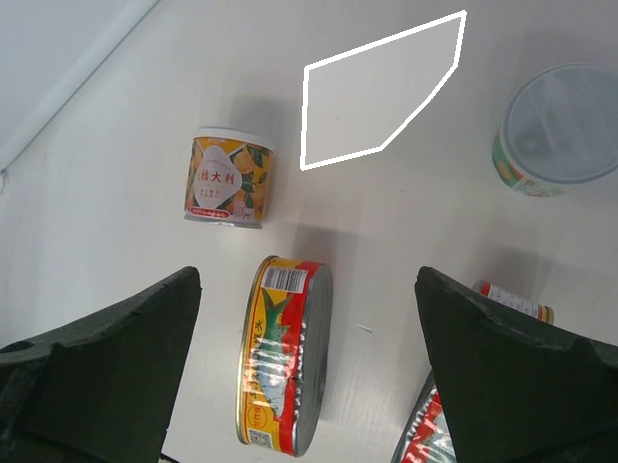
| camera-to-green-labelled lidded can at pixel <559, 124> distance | 20.6 cm |
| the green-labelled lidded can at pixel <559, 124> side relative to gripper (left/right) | right |
